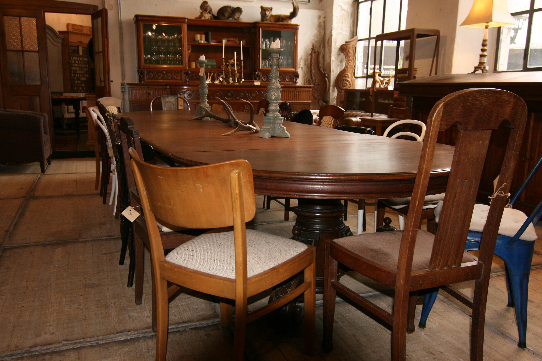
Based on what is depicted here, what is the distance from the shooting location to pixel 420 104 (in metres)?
4.31

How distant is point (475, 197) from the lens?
122 centimetres

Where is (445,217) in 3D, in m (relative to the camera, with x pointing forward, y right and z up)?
(1.25, 0.50, -0.11)

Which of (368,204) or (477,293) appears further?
(368,204)

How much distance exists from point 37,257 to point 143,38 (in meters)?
4.98

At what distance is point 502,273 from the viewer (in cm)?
243

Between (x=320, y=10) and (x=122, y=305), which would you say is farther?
(x=320, y=10)

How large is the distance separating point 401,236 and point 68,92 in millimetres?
10001

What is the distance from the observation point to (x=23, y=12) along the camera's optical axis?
645 cm

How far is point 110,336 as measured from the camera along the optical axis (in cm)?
174

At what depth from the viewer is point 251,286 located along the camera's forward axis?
1273 millimetres

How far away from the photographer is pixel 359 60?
8.04 m

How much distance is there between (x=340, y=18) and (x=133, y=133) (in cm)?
717

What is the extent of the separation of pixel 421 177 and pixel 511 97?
0.35 meters

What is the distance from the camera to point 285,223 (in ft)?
10.9

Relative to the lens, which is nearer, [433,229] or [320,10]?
[433,229]

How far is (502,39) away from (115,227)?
15.7ft

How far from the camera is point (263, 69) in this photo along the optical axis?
24.7 feet

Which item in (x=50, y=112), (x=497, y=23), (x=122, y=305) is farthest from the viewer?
(x=50, y=112)

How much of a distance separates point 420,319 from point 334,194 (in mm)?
864

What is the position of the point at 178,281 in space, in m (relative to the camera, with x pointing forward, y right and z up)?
(1.33, -0.29, -0.31)

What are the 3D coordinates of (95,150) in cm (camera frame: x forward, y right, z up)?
(413, -166, 28)

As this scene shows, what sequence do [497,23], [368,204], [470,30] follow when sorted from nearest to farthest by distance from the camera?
[368,204]
[497,23]
[470,30]
